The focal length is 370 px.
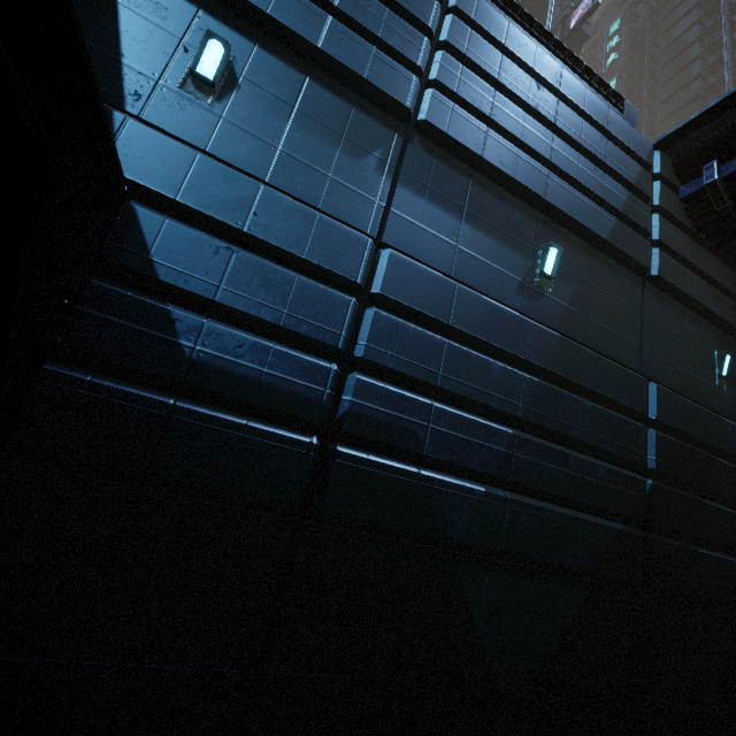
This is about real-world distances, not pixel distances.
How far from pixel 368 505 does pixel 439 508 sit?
40.0 inches

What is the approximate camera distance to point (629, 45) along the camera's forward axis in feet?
161

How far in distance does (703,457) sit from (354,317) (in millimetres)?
7750

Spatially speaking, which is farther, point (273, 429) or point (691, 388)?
point (691, 388)

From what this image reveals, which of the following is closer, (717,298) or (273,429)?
(273,429)

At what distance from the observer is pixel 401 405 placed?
4805 mm

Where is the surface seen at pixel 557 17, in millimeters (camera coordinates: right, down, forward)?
(15823, -29290, 30781)

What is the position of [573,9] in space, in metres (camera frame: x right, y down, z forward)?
(16.42, -28.66, 29.44)

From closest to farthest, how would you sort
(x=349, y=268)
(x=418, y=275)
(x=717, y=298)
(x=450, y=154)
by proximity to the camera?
(x=349, y=268) → (x=418, y=275) → (x=450, y=154) → (x=717, y=298)

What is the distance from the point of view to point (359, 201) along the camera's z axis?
5.34m

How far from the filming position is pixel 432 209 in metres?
5.89

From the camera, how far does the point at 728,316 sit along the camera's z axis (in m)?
8.82

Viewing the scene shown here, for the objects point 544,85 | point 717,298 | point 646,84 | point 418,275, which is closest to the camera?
point 418,275

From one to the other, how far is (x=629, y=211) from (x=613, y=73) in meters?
60.6

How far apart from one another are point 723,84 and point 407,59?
62607mm

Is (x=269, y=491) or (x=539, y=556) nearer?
(x=269, y=491)

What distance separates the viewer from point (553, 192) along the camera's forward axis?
22.6ft

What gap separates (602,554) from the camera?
5793mm

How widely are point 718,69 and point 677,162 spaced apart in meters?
55.5

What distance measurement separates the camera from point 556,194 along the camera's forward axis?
6910mm

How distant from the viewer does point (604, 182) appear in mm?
7648

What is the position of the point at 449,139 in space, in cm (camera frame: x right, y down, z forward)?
(134, -377, 607)

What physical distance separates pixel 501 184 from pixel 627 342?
4.01m
